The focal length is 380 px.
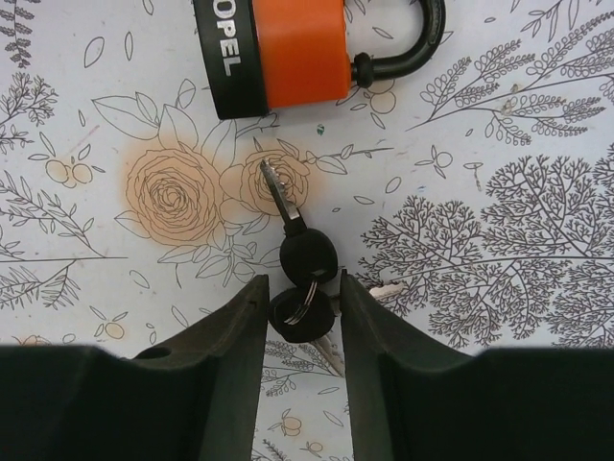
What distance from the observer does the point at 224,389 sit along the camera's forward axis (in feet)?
0.247

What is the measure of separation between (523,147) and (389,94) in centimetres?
5.1

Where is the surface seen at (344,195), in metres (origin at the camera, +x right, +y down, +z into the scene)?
(0.014, -0.015, 0.144)

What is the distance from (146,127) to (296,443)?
170mm

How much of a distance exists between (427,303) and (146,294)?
0.123 m

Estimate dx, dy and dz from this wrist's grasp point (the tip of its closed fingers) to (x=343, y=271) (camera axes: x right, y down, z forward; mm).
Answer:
(16, -4, 5)

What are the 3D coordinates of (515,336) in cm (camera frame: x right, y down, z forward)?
(9.0, 4.4, 16.2)

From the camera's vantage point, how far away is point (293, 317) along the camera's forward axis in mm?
148

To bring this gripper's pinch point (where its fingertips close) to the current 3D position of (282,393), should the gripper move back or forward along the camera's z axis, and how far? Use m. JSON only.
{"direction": "forward", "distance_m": 0.035}

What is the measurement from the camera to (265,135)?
0.451 feet

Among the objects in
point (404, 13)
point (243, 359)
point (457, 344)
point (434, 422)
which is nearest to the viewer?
point (434, 422)

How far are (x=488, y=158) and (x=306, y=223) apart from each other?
7.1 centimetres

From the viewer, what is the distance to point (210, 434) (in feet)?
0.218

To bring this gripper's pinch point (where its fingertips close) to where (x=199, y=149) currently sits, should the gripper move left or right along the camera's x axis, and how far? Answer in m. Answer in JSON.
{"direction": "left", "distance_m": 0.039}

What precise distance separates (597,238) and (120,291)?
0.198 m

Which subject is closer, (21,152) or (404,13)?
(404,13)

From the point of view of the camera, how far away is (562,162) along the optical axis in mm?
133

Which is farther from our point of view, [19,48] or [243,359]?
[19,48]

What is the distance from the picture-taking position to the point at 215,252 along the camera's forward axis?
15.7cm

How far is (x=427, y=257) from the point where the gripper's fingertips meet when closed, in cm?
5.1

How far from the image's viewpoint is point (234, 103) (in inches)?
4.47

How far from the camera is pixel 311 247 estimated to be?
146mm

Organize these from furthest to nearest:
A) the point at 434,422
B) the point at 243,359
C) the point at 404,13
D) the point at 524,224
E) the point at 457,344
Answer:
the point at 457,344
the point at 524,224
the point at 404,13
the point at 243,359
the point at 434,422

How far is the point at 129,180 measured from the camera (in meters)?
0.148

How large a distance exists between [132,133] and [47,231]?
6.2cm

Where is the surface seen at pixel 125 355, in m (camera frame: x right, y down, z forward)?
(-0.089, 0.059, 0.183)
